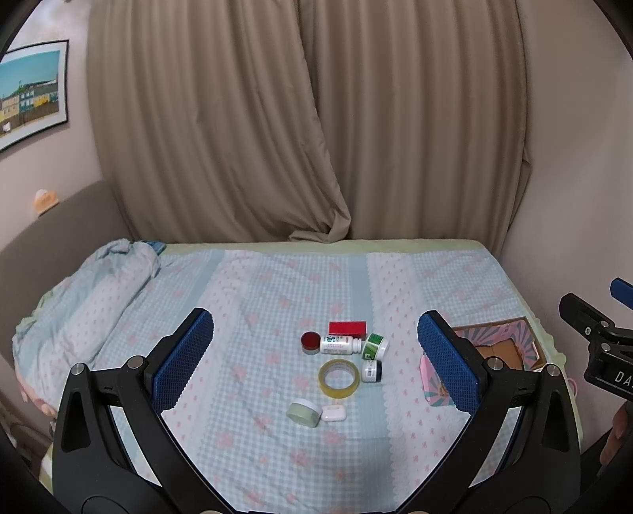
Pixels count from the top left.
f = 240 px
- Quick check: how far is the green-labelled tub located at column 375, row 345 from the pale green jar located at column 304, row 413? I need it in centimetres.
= 24.3
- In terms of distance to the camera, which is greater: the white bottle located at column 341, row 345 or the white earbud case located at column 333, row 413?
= white bottle
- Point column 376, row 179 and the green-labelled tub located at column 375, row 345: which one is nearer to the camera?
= green-labelled tub located at column 375, row 345
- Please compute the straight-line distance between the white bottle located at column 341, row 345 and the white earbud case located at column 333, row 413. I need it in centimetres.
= 18.8
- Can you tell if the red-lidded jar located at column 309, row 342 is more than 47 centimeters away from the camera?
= Yes.
